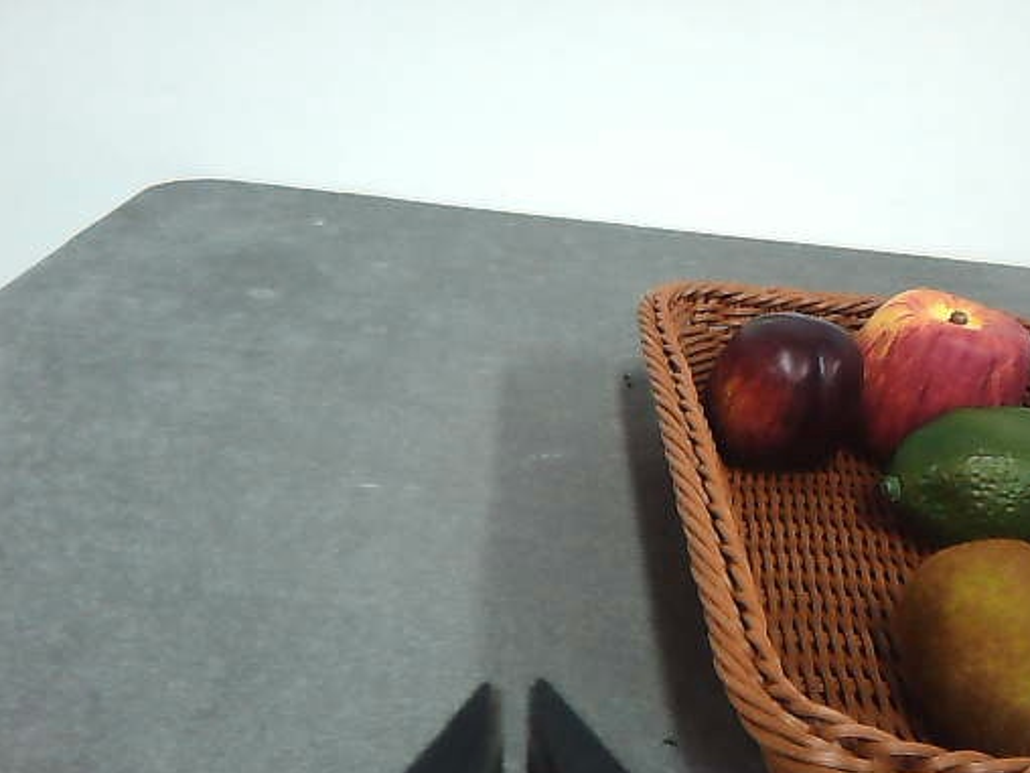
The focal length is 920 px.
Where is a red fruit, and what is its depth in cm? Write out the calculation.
Location: (945, 364)
Edges: (861, 386), (1020, 325)
Apparent size = √((1020 - 861)² + (386 - 325)²) = 170 px
True size ≈ 6.5 cm
Depth = focal length × true size / apparent size = 920 × 6.5 / 170 = 35.2 cm
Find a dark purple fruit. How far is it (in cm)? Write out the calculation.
Location: (785, 388)
Edges: (708, 390), (860, 390)
Apparent size = 860 - 708 = 152 px
True size ≈ 6.0 cm
Depth = focal length × true size / apparent size = 920 × 6.0 / 152 = 36.3 cm
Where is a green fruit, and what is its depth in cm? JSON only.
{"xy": [998, 473], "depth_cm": 32.2}
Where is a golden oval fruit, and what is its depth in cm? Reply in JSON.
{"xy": [1018, 646], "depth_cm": 24.3}
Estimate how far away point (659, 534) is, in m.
0.359
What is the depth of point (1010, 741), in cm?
23.8
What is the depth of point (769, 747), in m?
0.200
